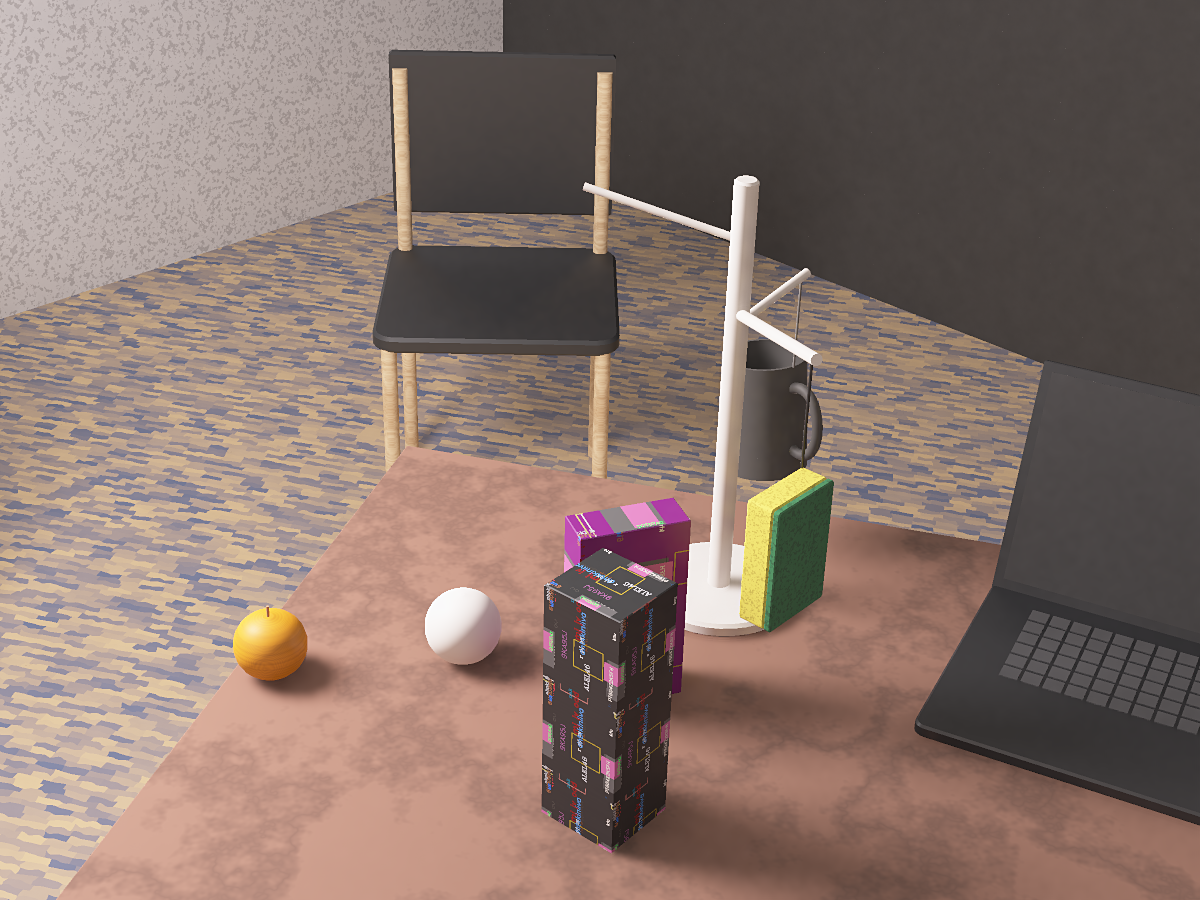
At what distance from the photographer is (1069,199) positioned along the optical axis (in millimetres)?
3921

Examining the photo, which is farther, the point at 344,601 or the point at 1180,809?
the point at 344,601

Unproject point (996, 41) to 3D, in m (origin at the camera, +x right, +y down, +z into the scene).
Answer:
(0.873, -0.900, 3.913)

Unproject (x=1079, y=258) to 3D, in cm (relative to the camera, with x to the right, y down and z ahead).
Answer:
(106.8, -42.6, 395.5)

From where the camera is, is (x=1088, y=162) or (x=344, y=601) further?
(x=1088, y=162)

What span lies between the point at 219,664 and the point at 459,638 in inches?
64.58

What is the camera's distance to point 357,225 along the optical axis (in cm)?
473.1

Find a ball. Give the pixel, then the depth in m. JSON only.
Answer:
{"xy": [463, 626], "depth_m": 1.511}

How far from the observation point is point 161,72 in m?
4.261

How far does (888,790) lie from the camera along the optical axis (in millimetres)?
1421

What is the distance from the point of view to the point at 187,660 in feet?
10.027

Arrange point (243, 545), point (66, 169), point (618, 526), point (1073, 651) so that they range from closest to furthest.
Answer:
point (618, 526), point (1073, 651), point (243, 545), point (66, 169)

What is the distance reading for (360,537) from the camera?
67.88 inches

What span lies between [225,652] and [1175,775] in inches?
78.45

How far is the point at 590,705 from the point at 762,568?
188mm

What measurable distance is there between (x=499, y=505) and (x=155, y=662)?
4.799ft

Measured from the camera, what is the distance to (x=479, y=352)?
313.5 centimetres

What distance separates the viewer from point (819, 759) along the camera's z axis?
1.452 meters

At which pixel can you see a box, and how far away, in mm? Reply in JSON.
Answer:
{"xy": [607, 696], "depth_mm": 1282}
